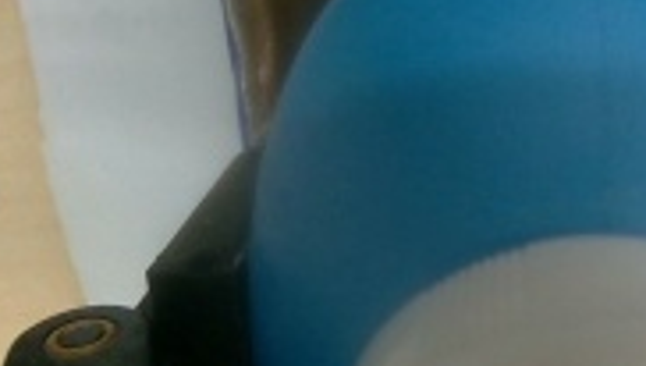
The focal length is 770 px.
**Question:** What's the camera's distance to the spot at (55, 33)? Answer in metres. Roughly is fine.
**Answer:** Looks like 0.32 metres.

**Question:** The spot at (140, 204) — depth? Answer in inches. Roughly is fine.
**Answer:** 13 inches, roughly.

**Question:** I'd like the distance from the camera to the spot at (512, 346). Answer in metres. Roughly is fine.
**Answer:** 0.06 metres or so.

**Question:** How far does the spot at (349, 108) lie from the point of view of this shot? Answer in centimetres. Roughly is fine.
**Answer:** Its depth is about 9 centimetres.

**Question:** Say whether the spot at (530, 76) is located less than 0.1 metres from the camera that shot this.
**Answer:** yes

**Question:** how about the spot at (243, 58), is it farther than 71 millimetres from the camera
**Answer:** yes

